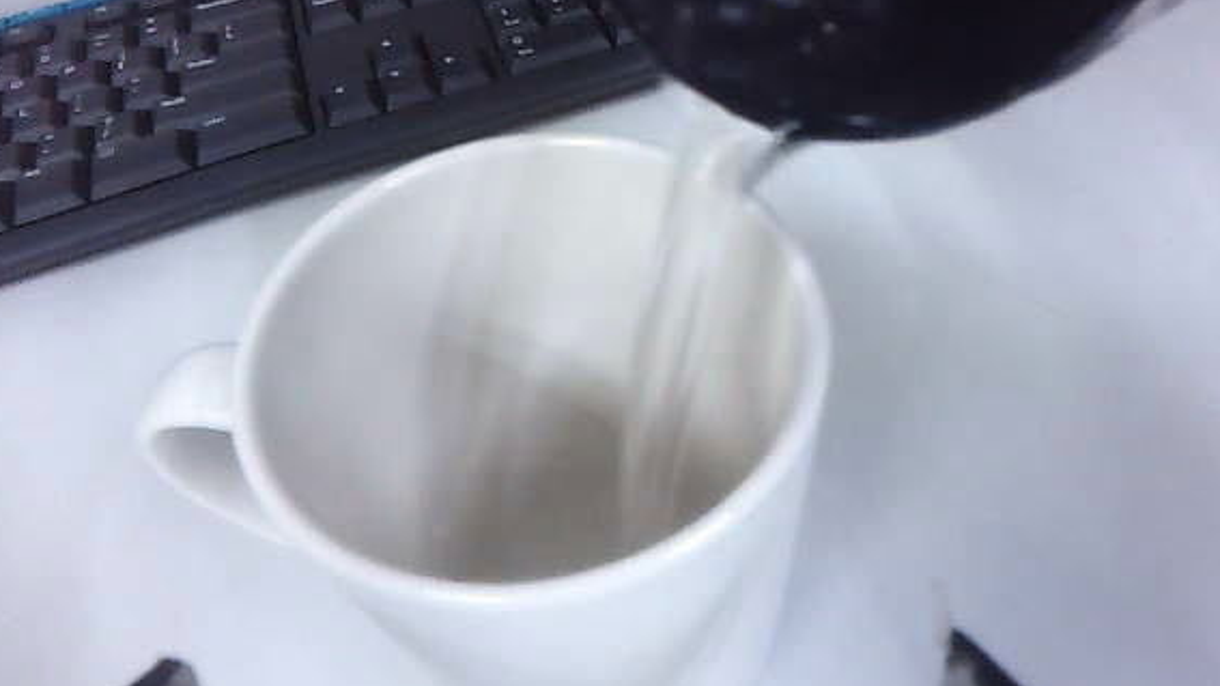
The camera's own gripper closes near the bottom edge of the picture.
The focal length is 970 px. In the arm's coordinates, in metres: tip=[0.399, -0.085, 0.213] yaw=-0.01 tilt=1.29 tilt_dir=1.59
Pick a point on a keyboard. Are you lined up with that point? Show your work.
Keyboard: at (125, 112)
Spot straight below the gripper: below the picture
Gap right in the picture: about -0.185 m
Gap up in the picture: about 0.235 m
Picture right, in the arm's axes = (cos(yaw), sin(yaw)) = (cos(-0.01), sin(-0.01)) = (1.000, -0.010)
Picture up, in the arm's axes = (-sin(yaw), cos(yaw)) = (0.010, 1.000)
Move = gap right * picture right + gap up * picture up = -0.185 * (1.000, -0.010) + 0.235 * (0.010, 1.000) = (-0.183, 0.237) m
New position = tip + move = (0.399, -0.085) + (-0.183, 0.237) = (0.216, 0.152) m
Length of the move = sqrt((-0.183)^2 + 0.237^2) = 0.299 m
Lined up (within 0.02 m)? 0.299 >= 0.02, so no
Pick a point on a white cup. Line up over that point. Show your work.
White cup: at (416, 396)
Spot straight below the gripper: below the picture
Gap right in the picture: about -0.043 m
Gap up in the picture: about 0.077 m
Picture right, in the arm's axes = (cos(yaw), sin(yaw)) = (cos(-0.01), sin(-0.01)) = (1.000, -0.010)
Picture up, in the arm's axes = (-sin(yaw), cos(yaw)) = (0.010, 1.000)
Move = gap right * picture right + gap up * picture up = -0.043 * (1.000, -0.010) + 0.077 * (0.010, 1.000) = (-0.042, 0.077) m
New position = tip + move = (0.399, -0.085) + (-0.042, 0.077) = (0.357, -0.008) m
Length of the move = sqrt((-0.042)^2 + 0.077^2) = 0.088 m
Lined up to begin with (within 0.02 m)? 0.088 >= 0.02, so no
